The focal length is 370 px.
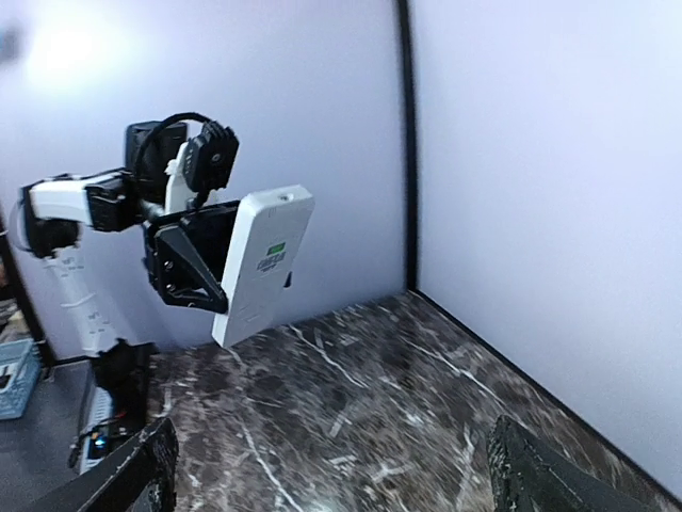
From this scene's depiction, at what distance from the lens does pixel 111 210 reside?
1.149ft

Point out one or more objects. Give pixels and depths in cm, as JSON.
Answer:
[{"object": "remote control", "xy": [261, 278], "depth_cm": 26.8}]

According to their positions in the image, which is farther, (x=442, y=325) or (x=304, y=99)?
(x=442, y=325)

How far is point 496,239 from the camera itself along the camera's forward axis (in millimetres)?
694

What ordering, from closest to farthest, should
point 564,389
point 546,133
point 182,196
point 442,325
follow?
1. point 182,196
2. point 546,133
3. point 564,389
4. point 442,325

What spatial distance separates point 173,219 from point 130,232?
1.738 ft

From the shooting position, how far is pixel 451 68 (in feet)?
2.272

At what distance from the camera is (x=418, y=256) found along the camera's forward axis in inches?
39.40

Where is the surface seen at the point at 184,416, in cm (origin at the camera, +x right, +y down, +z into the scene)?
(-27.4, 29.8, 60.3)

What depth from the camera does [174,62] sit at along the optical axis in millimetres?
632

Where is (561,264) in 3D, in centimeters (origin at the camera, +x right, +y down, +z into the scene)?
(39.6, 1.2, 54.5)

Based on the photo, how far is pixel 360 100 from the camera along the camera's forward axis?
820mm

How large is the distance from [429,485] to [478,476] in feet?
0.253

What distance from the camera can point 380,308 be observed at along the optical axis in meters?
0.927

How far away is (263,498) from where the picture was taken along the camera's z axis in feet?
1.469

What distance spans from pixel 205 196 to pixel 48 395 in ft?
2.382

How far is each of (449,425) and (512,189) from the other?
17.35 inches

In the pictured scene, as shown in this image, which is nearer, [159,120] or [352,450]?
[352,450]
